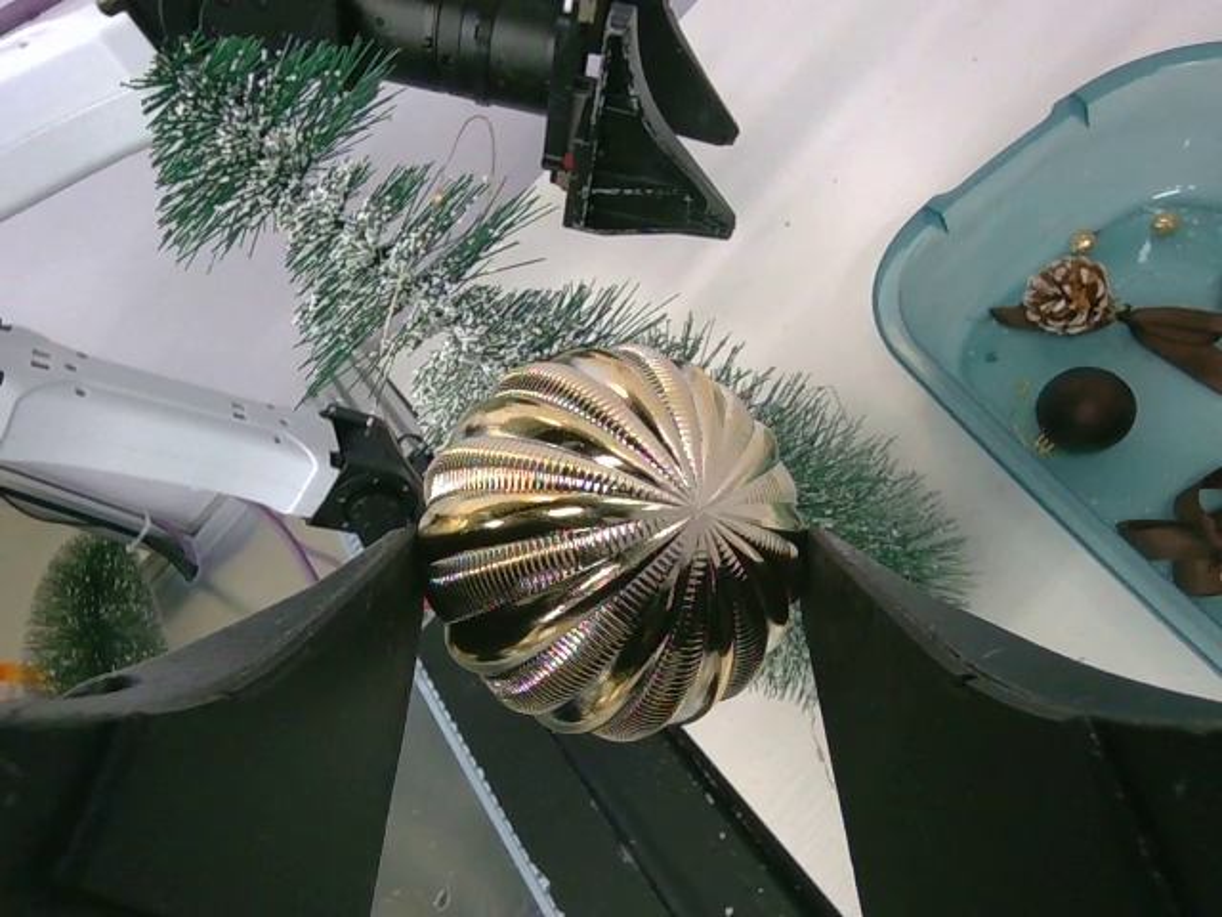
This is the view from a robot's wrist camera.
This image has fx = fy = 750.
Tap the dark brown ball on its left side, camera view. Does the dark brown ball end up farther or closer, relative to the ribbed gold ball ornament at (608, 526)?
Farther

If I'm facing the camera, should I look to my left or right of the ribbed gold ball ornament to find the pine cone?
Left

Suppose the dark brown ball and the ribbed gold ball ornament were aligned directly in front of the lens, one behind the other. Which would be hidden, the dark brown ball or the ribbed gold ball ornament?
The dark brown ball

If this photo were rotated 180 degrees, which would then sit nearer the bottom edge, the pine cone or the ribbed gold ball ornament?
The pine cone

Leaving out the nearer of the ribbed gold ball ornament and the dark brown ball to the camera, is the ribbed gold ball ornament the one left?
No

